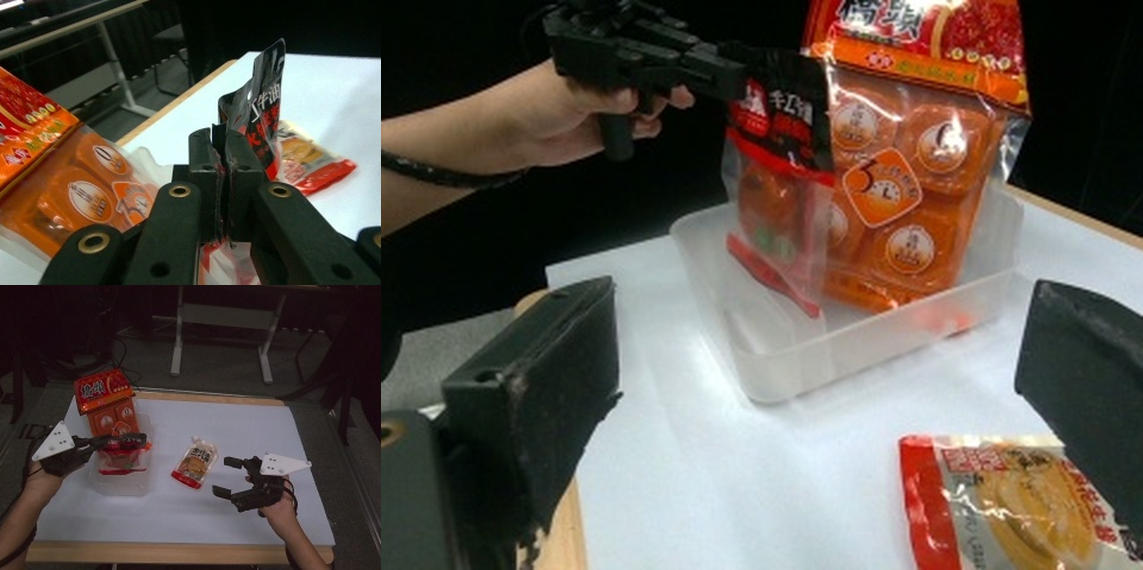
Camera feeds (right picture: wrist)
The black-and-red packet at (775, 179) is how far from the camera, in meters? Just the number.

0.329

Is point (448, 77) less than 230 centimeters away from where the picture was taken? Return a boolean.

true

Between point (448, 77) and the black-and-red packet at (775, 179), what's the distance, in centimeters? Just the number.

97.2

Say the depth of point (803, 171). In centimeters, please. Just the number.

30.4

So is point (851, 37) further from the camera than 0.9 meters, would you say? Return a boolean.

false

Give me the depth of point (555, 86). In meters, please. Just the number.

0.347

